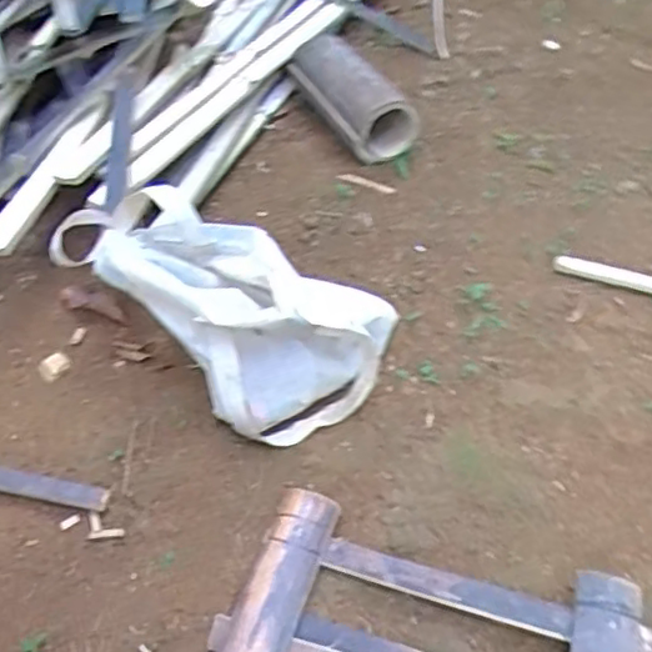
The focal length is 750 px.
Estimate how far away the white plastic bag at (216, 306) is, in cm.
85.3
